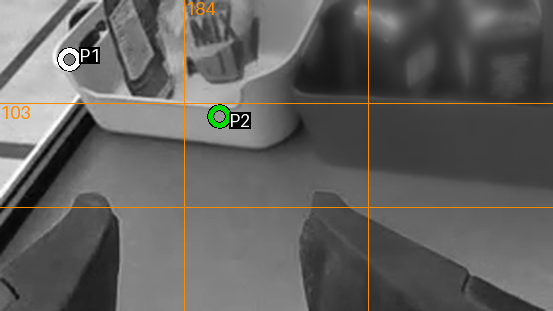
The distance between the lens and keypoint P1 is 51.7 cm.
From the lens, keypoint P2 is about 48.6 cm away.
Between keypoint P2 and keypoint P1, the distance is 14.5 cm.
